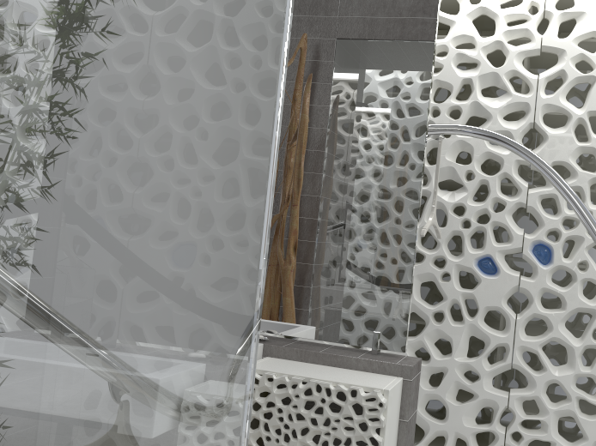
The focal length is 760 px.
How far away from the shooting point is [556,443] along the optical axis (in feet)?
15.1

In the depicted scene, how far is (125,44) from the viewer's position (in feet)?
2.23

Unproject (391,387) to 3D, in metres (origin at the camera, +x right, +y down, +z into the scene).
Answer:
(0.28, 0.50, 2.33)

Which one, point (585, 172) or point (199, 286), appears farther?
point (585, 172)

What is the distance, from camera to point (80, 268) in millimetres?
646

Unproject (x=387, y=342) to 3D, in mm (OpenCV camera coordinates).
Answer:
(313, 417, 2660)

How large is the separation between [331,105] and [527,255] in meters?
2.40

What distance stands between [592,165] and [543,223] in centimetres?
127

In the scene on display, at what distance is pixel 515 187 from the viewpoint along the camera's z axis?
4983 millimetres

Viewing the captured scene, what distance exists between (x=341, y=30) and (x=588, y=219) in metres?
1.62

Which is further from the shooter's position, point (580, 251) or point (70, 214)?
point (580, 251)

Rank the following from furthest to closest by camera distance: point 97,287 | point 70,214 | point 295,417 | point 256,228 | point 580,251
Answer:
point 580,251 > point 295,417 > point 256,228 > point 97,287 > point 70,214

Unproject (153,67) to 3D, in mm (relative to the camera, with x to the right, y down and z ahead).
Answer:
(-138, -149, 728)

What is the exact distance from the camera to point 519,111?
189 inches

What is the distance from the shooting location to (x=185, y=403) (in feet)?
2.85

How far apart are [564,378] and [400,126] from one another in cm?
262

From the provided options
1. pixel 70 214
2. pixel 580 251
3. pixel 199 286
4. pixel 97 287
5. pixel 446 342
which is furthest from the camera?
pixel 446 342

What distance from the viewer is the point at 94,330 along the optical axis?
676 millimetres

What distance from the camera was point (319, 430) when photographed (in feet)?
7.61

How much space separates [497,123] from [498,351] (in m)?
1.48

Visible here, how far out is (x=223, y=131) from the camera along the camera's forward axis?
897mm

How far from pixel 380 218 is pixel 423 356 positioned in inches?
139

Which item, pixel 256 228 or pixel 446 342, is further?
pixel 446 342
